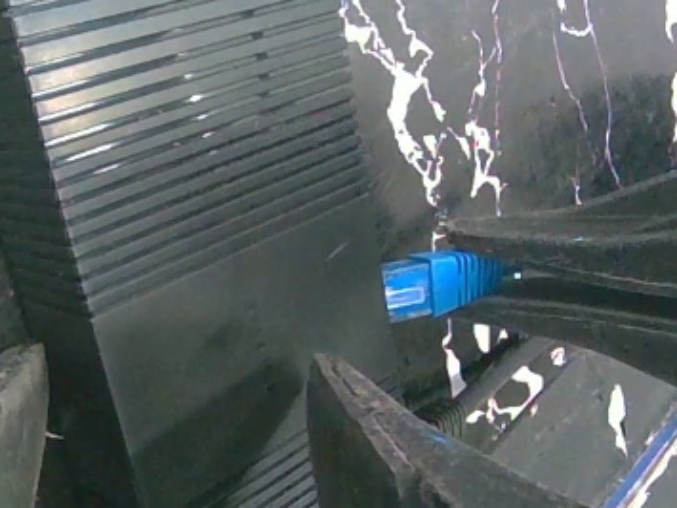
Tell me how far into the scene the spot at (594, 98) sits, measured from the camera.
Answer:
Around 27 cm
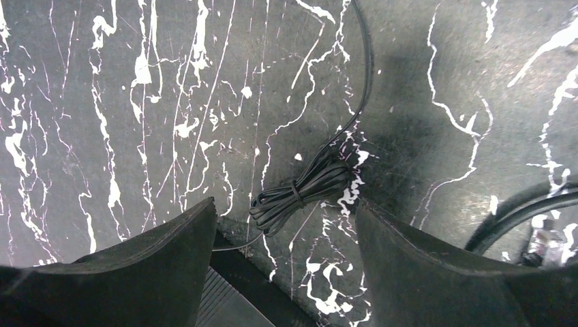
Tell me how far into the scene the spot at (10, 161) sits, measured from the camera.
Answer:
Around 29 cm
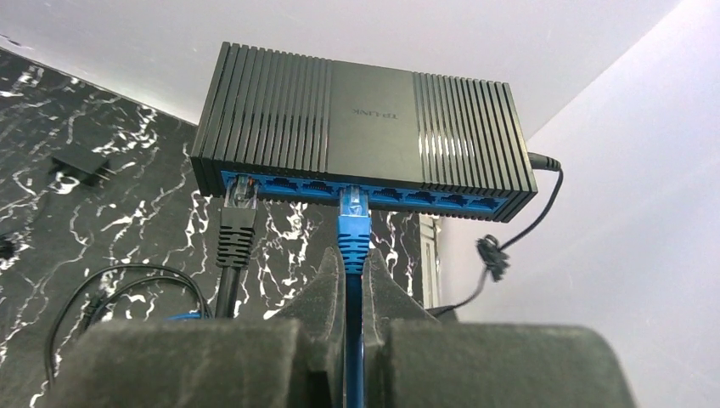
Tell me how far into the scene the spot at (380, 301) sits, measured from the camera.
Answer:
Around 9 cm
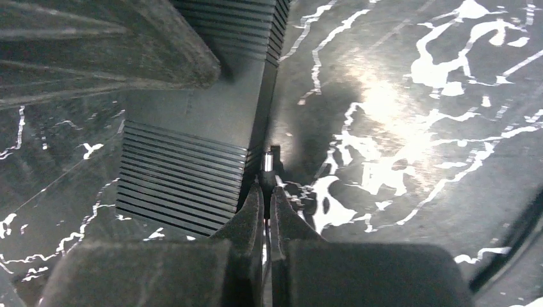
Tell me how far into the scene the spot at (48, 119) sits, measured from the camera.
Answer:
Around 18 cm
